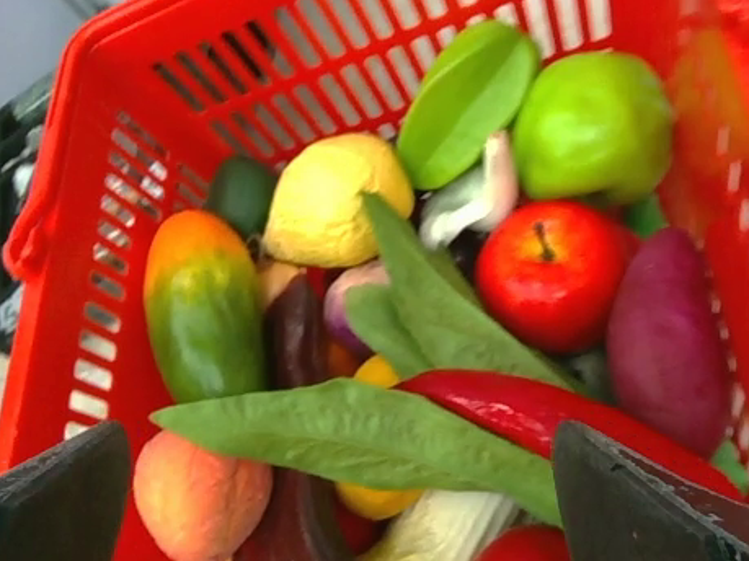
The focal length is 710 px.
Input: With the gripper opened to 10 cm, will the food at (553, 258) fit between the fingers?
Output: yes
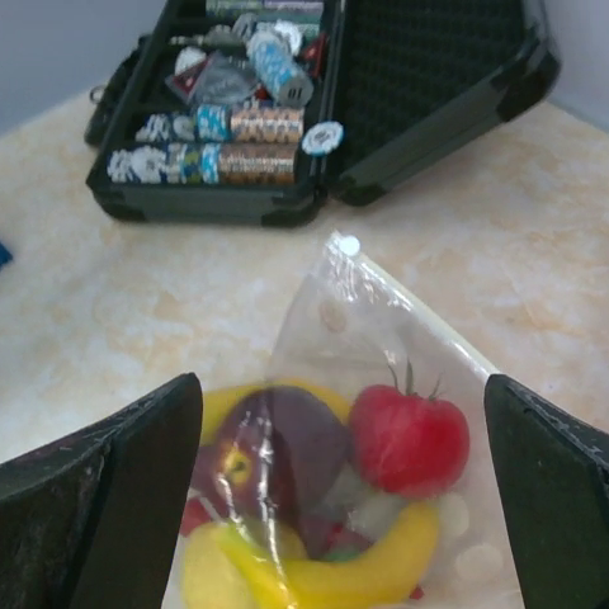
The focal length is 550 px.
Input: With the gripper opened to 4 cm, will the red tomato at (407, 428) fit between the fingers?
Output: no
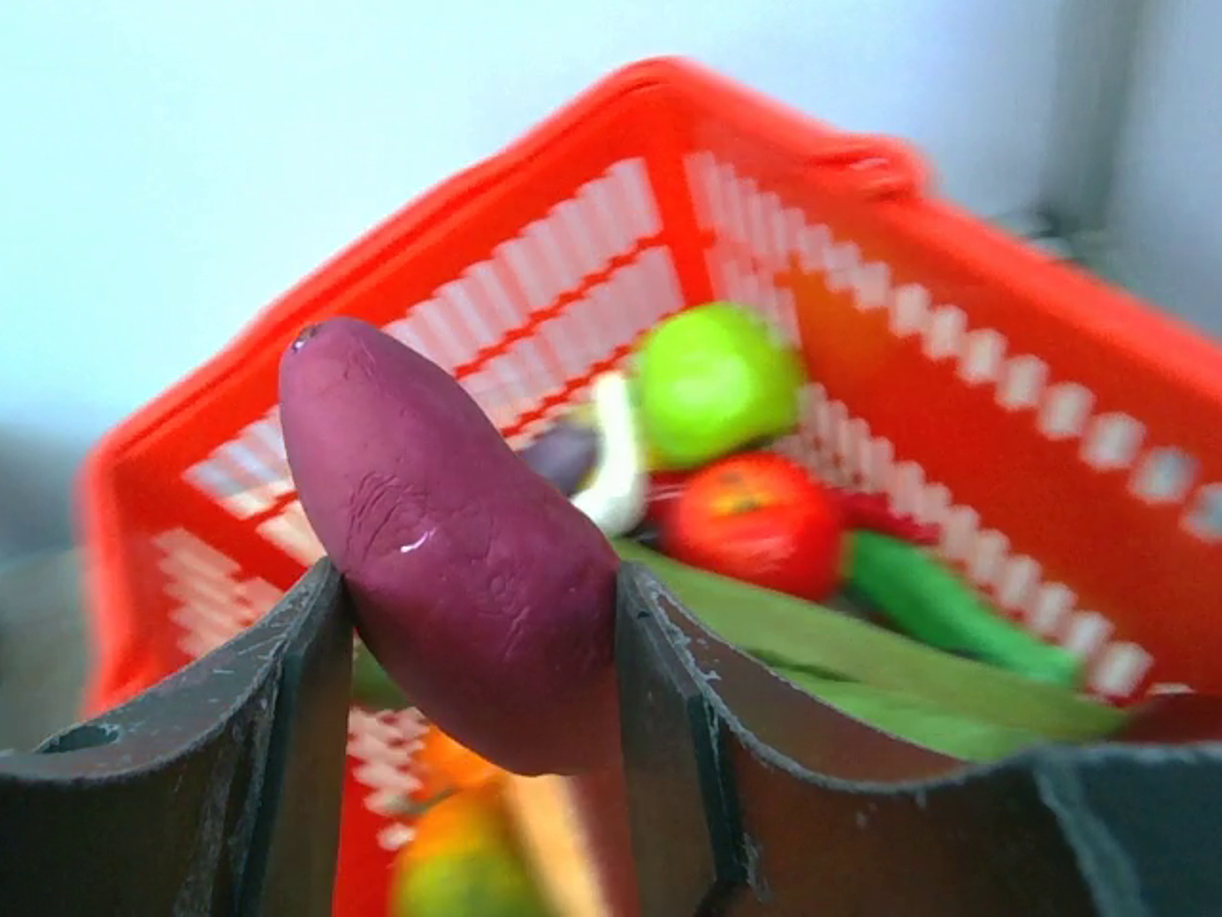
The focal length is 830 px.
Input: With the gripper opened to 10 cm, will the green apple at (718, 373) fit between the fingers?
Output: yes
